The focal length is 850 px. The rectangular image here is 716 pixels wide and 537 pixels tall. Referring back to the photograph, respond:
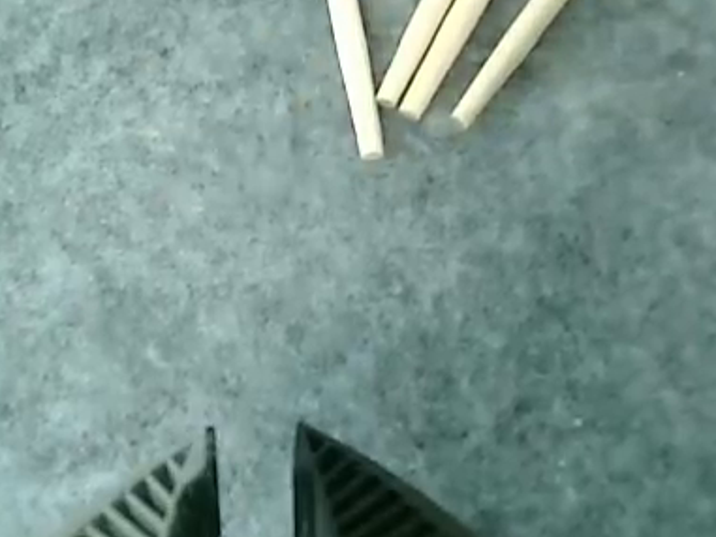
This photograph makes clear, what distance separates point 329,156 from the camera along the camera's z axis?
0.140m

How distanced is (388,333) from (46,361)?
57mm

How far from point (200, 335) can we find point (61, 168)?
0.127 ft

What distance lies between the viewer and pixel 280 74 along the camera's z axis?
0.143 meters

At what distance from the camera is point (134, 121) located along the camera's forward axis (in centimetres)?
14.5

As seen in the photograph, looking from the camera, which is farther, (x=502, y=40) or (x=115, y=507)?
(x=502, y=40)

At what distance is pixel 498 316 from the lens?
133mm

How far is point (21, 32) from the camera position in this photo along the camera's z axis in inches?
5.92

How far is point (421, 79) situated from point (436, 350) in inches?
1.71

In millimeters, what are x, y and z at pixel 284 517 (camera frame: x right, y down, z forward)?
(-11, 38, 130)

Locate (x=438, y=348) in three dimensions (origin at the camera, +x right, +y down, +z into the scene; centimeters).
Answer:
(1.2, 1.2, 13.2)

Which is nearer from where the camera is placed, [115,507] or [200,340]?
[115,507]

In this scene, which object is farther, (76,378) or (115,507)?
(76,378)

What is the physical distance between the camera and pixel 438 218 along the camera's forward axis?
136mm

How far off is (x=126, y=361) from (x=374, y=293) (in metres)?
0.042

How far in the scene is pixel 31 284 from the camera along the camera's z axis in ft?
0.463

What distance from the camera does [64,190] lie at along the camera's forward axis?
0.143 m

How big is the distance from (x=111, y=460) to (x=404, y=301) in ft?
0.176

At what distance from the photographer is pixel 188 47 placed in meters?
0.146

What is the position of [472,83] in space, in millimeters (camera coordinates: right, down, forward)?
(18, -29, 139)

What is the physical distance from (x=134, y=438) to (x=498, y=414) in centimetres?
5.8
